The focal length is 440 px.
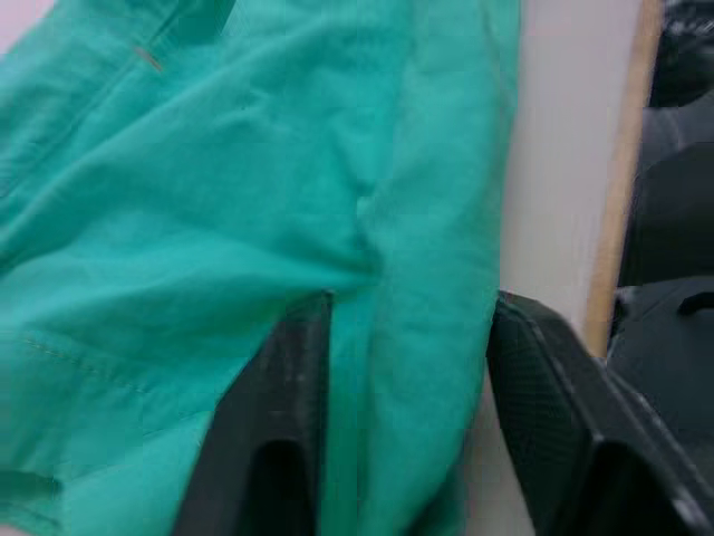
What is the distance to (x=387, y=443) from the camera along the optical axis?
76 millimetres

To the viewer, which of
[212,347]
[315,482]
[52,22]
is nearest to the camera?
[315,482]

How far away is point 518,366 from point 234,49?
0.114 m

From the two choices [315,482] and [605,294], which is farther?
[605,294]

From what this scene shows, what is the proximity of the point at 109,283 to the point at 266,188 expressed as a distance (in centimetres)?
4.4

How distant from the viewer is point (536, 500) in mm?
67

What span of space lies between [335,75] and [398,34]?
20 mm

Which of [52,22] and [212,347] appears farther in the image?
[52,22]

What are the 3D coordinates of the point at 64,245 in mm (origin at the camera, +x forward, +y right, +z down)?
(120, -81, -6)

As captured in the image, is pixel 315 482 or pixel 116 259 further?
pixel 116 259

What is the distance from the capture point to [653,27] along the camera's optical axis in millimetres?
129

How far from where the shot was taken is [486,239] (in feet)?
0.279

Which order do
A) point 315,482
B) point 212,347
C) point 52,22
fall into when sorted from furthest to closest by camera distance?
point 52,22 → point 212,347 → point 315,482

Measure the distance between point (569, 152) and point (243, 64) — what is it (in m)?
0.093

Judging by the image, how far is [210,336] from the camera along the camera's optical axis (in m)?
0.102

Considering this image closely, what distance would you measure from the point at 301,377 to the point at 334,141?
0.225 feet

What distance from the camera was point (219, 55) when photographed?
5.05 inches

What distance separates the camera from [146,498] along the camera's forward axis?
89mm

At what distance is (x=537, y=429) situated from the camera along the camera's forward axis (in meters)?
0.067

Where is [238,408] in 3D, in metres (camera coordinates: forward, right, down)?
(0.062, -0.017, 0.020)

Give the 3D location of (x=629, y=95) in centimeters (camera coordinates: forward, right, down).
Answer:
(12.5, 7.8, -4.9)

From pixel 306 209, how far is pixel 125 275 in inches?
1.85

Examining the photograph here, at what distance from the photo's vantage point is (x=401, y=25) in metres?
0.114
